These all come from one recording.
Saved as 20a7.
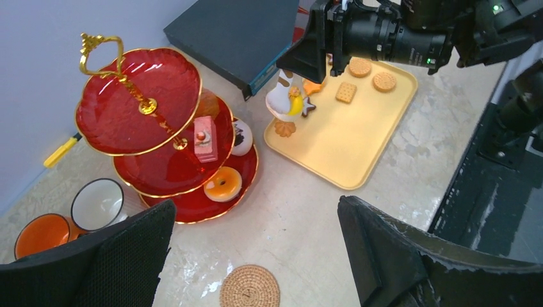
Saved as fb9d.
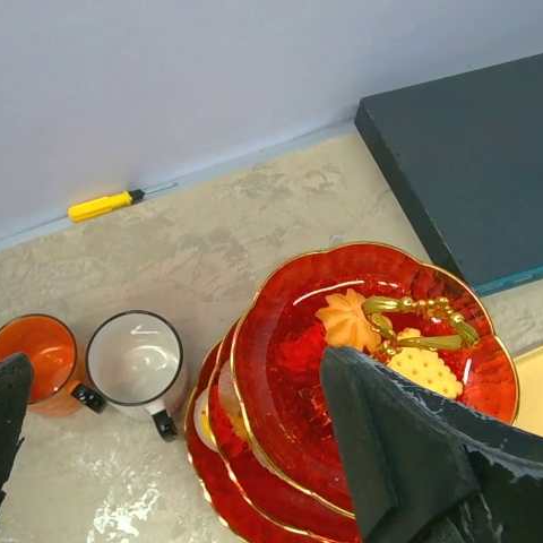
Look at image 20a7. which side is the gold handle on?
Left

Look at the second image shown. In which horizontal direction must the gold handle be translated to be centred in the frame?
Left

